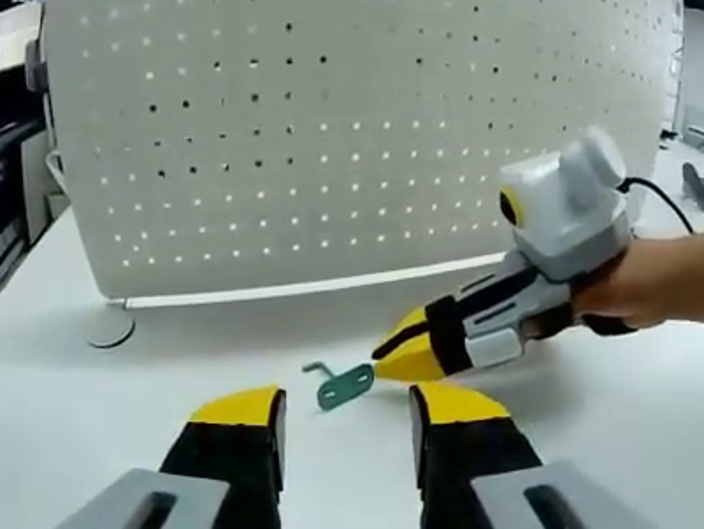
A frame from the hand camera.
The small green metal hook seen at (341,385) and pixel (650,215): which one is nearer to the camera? Looks like the small green metal hook seen at (341,385).
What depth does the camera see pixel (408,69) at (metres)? About 0.258 metres from the camera.
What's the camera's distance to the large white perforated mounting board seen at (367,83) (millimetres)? Maybe 257 millimetres.
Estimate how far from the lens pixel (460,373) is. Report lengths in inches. About 10.4 inches from the camera.
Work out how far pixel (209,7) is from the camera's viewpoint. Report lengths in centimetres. Roughly 19.6 centimetres from the viewpoint.
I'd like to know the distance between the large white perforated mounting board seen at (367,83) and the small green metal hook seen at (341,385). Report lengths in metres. Roughly 0.218 metres in a straight line.
